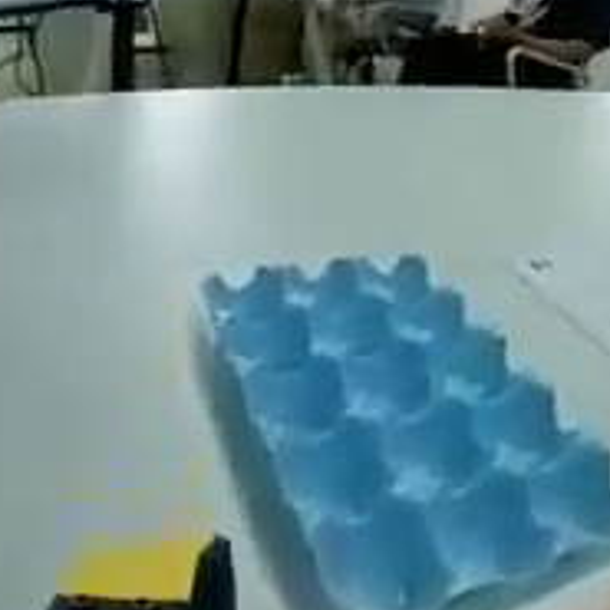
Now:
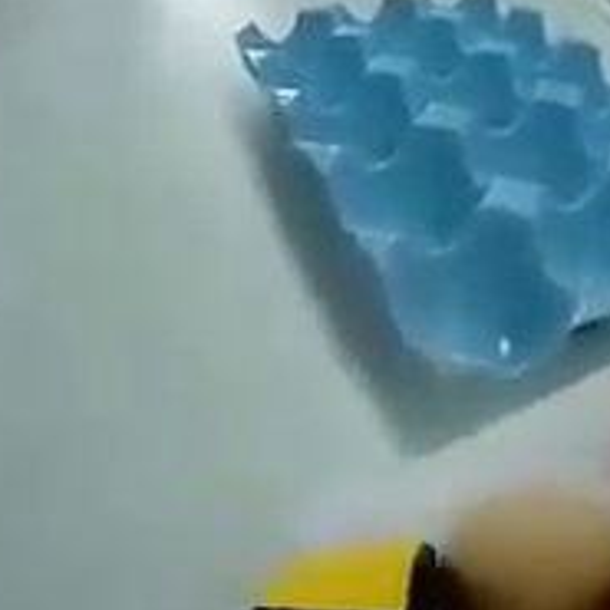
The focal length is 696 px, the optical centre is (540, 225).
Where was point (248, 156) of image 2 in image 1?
[201, 383]
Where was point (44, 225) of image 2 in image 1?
[33, 425]
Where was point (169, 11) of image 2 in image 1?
[138, 208]
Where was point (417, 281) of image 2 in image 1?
[337, 545]
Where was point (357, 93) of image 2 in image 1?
[301, 367]
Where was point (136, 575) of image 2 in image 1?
out of view
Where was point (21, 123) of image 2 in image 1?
[10, 312]
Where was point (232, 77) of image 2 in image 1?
[196, 309]
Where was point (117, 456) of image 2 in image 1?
out of view
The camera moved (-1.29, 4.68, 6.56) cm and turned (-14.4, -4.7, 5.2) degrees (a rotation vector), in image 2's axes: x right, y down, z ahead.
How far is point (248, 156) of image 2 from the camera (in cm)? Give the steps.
In image 1: (201, 383)
Lens distortion: too large to triangulate
Depth by eye ≈ 27.9 cm
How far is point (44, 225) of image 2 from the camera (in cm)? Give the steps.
In image 1: (33, 425)
Lens distortion: too large to triangulate
Depth by eye ≈ 23.1 cm
